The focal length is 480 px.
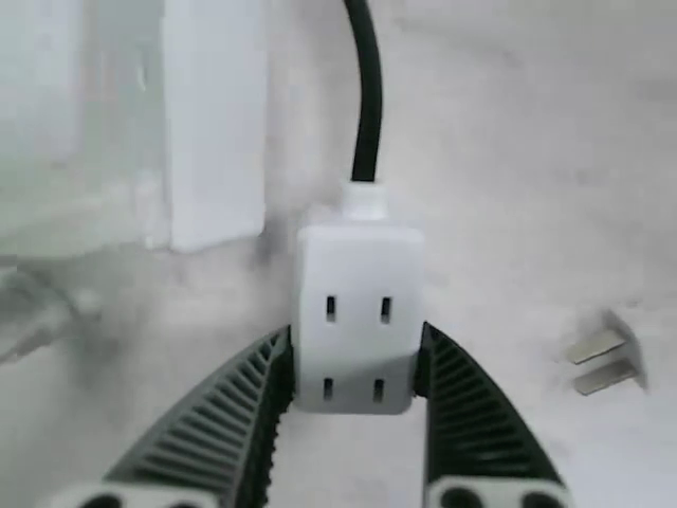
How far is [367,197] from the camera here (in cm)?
10.2

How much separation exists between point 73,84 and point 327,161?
0.057 meters

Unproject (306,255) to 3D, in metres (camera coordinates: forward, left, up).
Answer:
(0.100, 0.007, 0.000)

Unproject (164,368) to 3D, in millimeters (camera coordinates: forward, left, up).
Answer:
(136, 49, -32)

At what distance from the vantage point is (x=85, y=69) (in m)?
0.102

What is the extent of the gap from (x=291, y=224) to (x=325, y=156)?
0.019 m

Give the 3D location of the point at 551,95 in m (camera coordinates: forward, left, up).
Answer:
(0.106, -0.047, 0.035)

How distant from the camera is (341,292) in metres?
0.102

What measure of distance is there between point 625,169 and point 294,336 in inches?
3.43

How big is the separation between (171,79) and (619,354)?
135 mm

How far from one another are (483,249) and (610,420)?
76 mm

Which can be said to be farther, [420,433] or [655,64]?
[420,433]

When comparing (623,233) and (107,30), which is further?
(623,233)

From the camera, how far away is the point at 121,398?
0.140 metres

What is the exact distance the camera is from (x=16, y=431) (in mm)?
145

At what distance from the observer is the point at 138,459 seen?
83 mm

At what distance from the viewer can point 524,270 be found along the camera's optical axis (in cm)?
12.5

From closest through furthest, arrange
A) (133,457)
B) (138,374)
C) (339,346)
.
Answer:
(133,457) → (339,346) → (138,374)

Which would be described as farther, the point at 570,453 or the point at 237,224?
the point at 570,453

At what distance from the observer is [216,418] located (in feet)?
0.302

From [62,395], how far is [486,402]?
11.9cm

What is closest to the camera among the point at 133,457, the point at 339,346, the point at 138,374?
the point at 133,457

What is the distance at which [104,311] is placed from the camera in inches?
5.02
